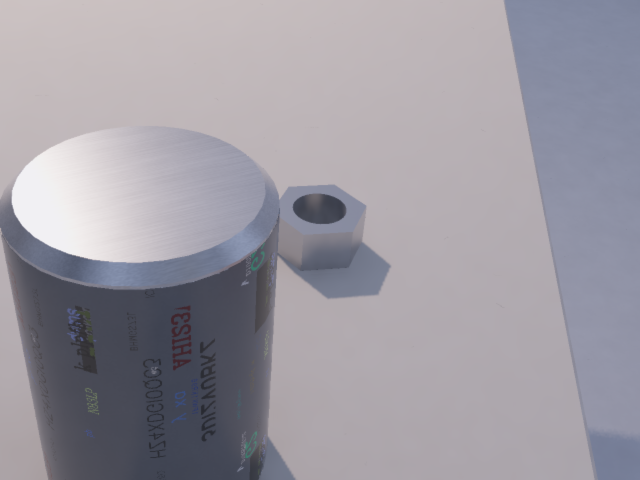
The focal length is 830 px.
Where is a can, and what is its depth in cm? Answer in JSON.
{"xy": [145, 303], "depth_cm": 19.9}
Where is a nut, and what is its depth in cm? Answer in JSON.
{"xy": [320, 239], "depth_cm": 36.5}
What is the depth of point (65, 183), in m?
0.221
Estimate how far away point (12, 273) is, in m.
0.212
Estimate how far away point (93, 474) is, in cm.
23.9
